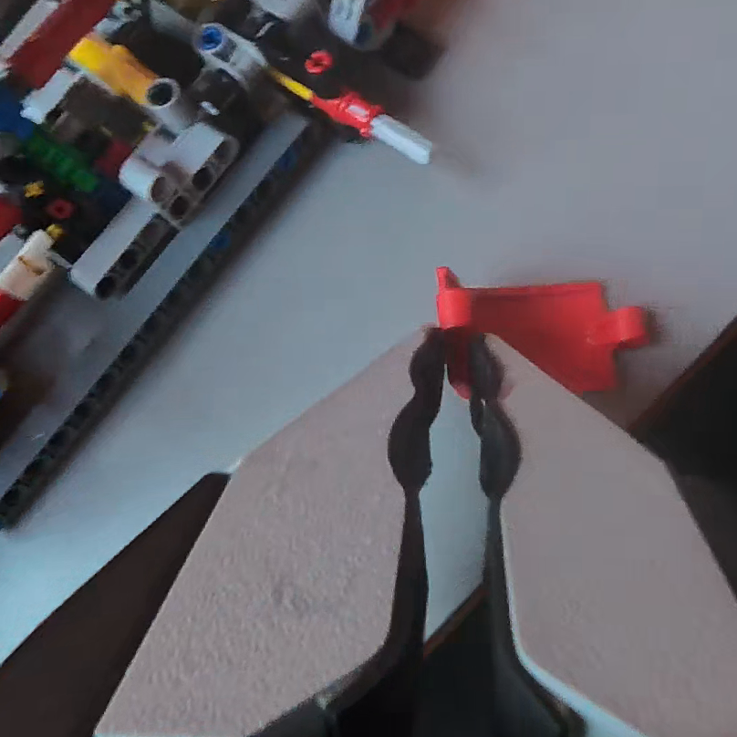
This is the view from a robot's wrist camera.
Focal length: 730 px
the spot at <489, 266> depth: 16.6 cm
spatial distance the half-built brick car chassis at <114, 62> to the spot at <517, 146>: 9.0 cm
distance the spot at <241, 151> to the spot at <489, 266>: 6.2 cm
